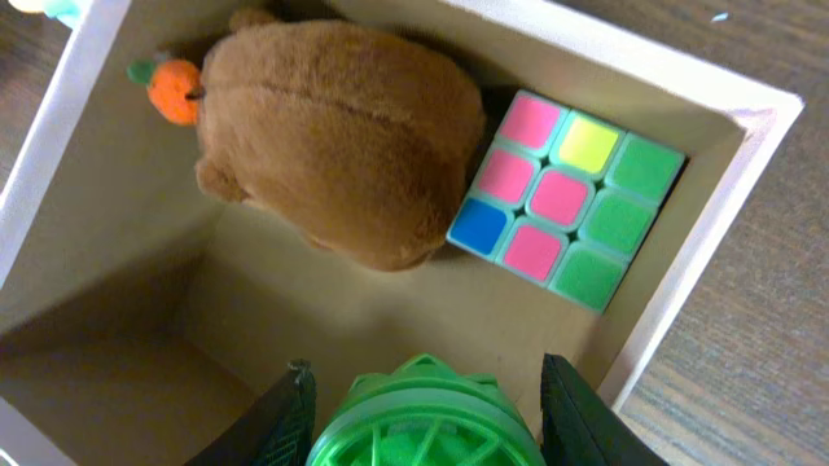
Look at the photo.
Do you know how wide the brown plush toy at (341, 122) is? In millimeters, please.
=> 60
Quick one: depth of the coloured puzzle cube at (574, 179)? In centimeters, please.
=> 12.1
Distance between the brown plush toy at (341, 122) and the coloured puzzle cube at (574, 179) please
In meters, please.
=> 0.068
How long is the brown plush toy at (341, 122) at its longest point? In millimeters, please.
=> 87
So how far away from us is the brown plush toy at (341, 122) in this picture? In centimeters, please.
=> 10.7
